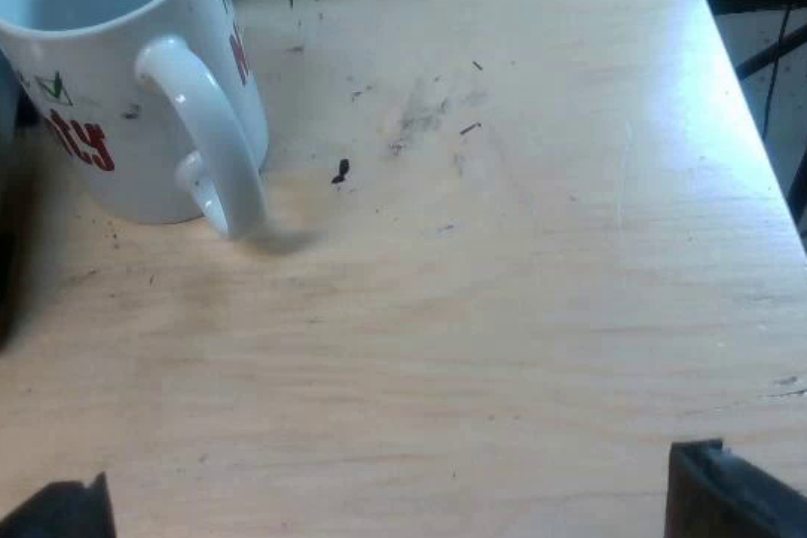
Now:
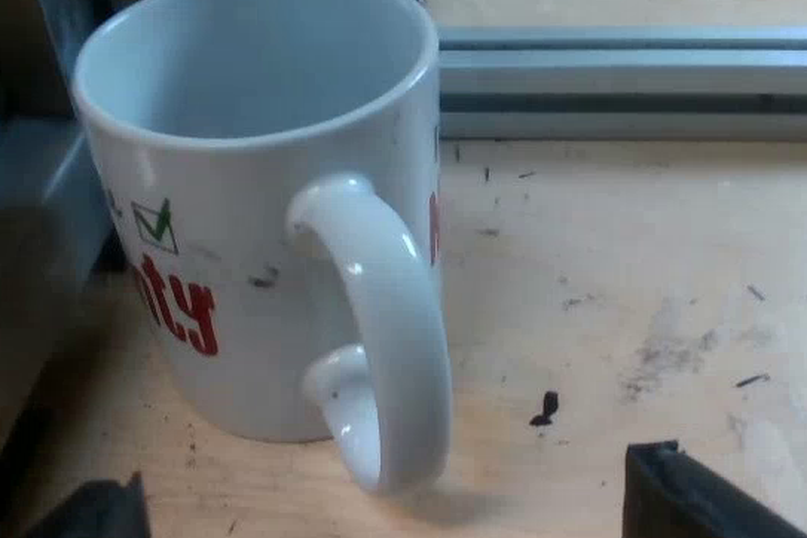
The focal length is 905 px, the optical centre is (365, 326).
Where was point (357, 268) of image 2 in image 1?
[182, 98]
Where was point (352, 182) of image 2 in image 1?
[171, 41]
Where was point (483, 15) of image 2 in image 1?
out of view
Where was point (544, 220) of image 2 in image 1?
[335, 34]
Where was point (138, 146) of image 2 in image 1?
[30, 40]
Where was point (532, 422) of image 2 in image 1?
[333, 181]
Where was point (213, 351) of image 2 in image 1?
[111, 167]
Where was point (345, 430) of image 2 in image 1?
[207, 204]
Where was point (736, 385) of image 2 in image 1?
[460, 133]
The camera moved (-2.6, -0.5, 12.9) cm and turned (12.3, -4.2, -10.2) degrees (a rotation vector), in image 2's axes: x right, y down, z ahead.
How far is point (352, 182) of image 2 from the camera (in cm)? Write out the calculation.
In image 1: (171, 41)
Lens distortion: small
With the camera's turn undone = (171, 41) rotated by (-12.3, 4.2, 10.2) degrees = (280, 223)
Parallax in x = 280 − 352 = -72 px
Pixels from centre = 280 − 365 = -85 px
Depth = (focal length × move right − pixels from centre × move ahead) / parallax = (905 × (-2.6) − (-85) × 12.9) / (-72) = (-2353 − (-1096.5)) / (-72) = -1256.5 / (-72) = 17.5 cm
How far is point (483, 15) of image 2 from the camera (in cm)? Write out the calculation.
In image 1: out of view, so can't triangulate
Depth by eye ≈ 41.1 cm
